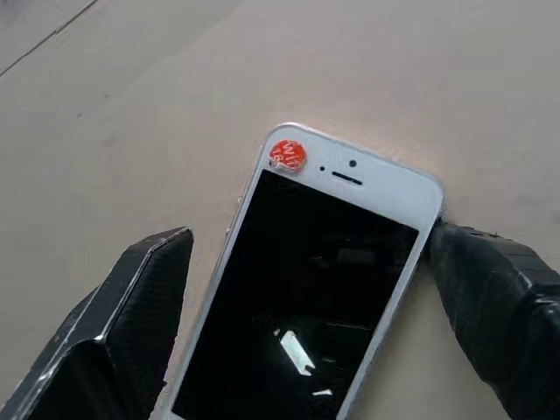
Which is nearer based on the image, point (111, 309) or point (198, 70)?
point (111, 309)

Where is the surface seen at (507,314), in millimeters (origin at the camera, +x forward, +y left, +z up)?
(64, -44, -20)

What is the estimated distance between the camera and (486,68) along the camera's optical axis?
4.04 inches

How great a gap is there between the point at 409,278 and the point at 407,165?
3.3cm

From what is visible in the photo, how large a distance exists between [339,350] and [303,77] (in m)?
0.089

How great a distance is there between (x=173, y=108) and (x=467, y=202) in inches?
4.28

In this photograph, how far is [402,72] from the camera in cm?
10.9

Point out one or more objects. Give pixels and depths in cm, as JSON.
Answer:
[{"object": "small red sticker", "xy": [287, 154], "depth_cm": 11.0}, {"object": "white smartphone", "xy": [320, 289], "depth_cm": 10.4}]

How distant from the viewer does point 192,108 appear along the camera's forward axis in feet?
0.432

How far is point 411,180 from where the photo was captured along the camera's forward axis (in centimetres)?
10.0

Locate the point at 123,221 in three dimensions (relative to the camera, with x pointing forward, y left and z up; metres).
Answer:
(0.134, 0.059, -0.005)

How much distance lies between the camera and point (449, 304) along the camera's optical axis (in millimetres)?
86

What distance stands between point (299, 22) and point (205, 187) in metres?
0.067

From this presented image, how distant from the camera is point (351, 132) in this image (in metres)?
0.113

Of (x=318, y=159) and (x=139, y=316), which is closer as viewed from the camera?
(x=139, y=316)

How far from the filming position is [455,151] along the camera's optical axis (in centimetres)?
10.4

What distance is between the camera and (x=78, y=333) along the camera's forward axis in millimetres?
56
